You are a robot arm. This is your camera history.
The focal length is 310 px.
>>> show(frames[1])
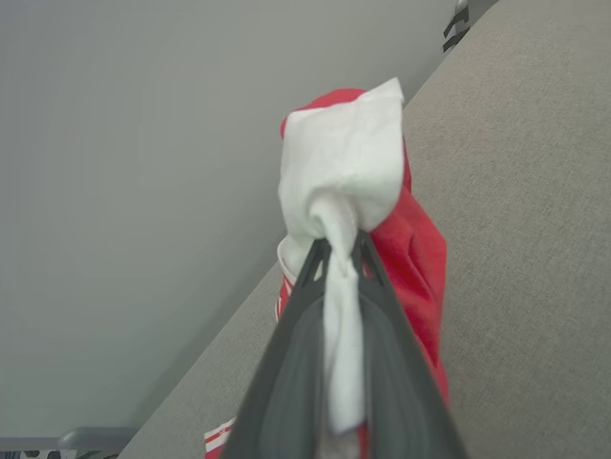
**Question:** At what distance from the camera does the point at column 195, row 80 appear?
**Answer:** 40.7 cm

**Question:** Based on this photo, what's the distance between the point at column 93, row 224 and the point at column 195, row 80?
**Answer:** 22.9 cm

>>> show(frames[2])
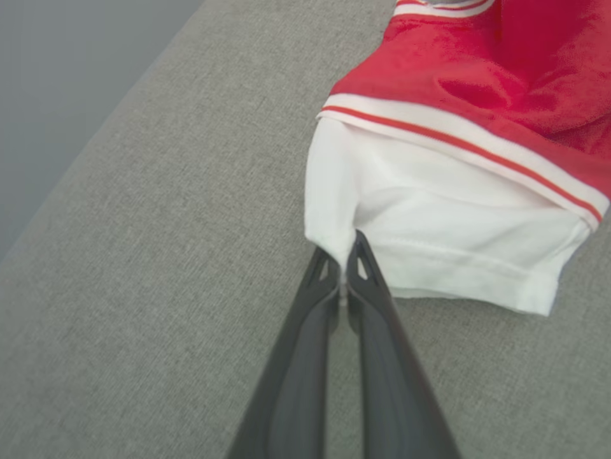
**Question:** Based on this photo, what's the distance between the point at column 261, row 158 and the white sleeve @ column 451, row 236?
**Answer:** 11.6 cm

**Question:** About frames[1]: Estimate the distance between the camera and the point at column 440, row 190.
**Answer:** 31.6 cm

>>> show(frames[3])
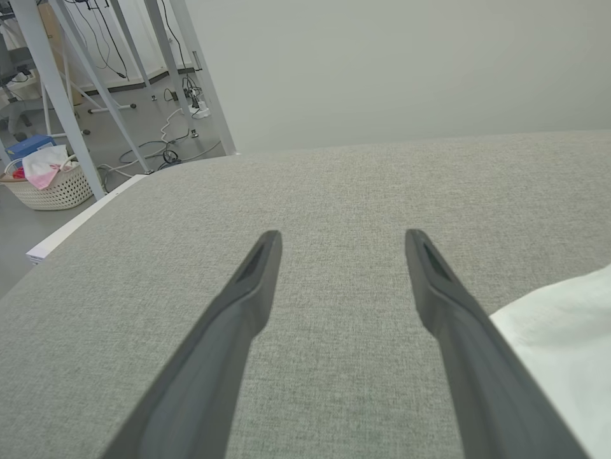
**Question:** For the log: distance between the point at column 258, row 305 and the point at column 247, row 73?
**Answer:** 60.8 cm

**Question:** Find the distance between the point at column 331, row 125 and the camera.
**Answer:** 62.3 cm

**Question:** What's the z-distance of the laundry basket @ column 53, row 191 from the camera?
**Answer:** 116.3 cm

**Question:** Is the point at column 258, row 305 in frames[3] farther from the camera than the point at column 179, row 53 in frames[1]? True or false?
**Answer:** False

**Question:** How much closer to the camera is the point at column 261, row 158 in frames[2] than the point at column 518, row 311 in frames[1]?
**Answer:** 4.5 cm

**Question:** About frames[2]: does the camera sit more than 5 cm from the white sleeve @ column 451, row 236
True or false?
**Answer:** True

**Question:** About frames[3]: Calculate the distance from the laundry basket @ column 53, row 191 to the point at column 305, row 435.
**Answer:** 138.6 cm

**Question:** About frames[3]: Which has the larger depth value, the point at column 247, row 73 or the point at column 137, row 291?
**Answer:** The point at column 247, row 73

